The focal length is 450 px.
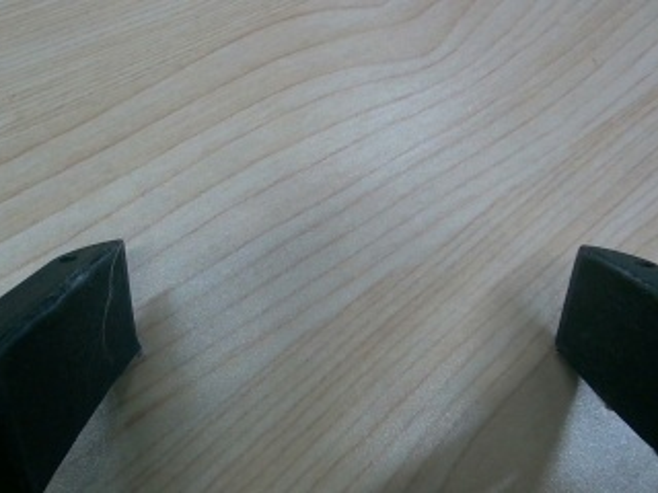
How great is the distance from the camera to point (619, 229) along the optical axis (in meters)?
0.114

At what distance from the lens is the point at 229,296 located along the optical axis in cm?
10.1

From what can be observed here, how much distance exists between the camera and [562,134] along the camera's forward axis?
125mm

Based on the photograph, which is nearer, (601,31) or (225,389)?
(225,389)

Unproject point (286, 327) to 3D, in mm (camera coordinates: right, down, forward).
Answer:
(-10, 18, 99)

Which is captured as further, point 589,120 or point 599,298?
point 589,120

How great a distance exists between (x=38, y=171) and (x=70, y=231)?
0.069 ft

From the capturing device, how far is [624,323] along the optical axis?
74 millimetres

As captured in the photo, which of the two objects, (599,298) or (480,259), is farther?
(480,259)

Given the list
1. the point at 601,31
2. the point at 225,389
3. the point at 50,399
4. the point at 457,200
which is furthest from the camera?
the point at 601,31

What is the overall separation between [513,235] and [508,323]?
0.074 ft

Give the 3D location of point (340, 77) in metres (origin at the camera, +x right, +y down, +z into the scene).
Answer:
(0.003, -0.049, 0.129)

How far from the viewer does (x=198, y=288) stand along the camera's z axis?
0.101 meters

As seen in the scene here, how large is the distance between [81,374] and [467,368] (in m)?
0.075

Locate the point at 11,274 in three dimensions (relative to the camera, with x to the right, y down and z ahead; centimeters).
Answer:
(-7.4, 0.6, 9.9)

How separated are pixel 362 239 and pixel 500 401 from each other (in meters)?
0.046

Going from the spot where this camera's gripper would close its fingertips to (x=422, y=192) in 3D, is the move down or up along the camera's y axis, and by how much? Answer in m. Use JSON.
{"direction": "up", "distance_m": 0.021}

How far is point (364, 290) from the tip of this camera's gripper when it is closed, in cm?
1.2

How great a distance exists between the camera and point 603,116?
12.9cm

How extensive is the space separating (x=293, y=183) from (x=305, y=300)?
0.031 metres

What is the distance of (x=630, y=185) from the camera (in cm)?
12.0

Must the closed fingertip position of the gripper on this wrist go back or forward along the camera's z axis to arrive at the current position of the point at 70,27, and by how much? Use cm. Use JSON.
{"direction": "forward", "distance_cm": 1.8}

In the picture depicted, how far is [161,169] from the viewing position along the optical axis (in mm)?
113

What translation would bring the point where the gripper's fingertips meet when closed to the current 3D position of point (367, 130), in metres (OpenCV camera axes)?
(0.007, -0.039, 0.008)

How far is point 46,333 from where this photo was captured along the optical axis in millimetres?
59

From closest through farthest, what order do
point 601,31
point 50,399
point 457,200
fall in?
point 50,399, point 457,200, point 601,31
